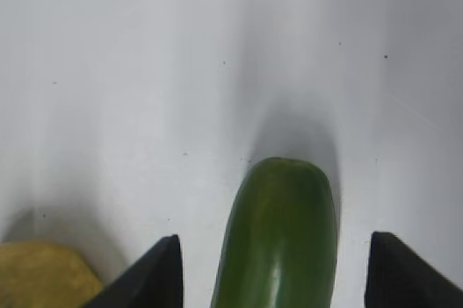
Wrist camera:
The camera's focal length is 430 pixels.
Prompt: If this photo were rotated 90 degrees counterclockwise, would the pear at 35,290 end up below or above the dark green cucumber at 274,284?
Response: below

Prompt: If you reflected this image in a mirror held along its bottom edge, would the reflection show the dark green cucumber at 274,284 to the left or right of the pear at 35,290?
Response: right

